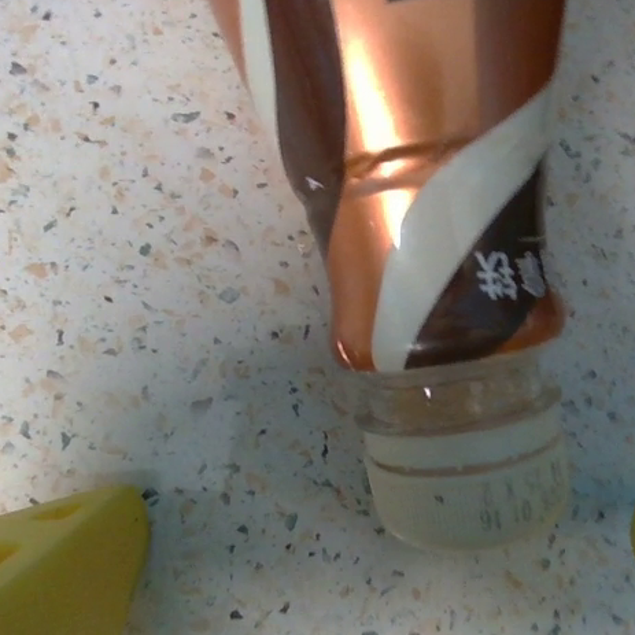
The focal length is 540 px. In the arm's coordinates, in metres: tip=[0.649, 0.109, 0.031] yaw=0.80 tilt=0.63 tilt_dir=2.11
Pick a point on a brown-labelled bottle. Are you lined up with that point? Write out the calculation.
Brown-labelled bottle: pixel (405, 211)
Spot straight below the gripper: (388, 510)
Gap right in the picture ≈ -0.003 m
Gap up in the picture ≈ 0.043 m
Picture right, in the arm's axes = (cos(yaw), sin(yaw)) = (cos(0.80), sin(0.80)) = (0.697, 0.717)
Picture up, in the arm's axes = (-sin(yaw), cos(yaw)) = (-0.717, 0.697)
Move = gap right * picture right + gap up * picture up = -0.003 * (0.697, 0.717) + 0.043 * (-0.717, 0.697) = (-0.033, 0.028) m
Target = tip + move = (0.649, 0.109) + (-0.033, 0.028) = (0.616, 0.137) m
Distance to move = sqrt((-0.033)^2 + 0.028^2) = 0.043 m
Lined up (within 0.02 m)? 0.043 >= 0.02, so no
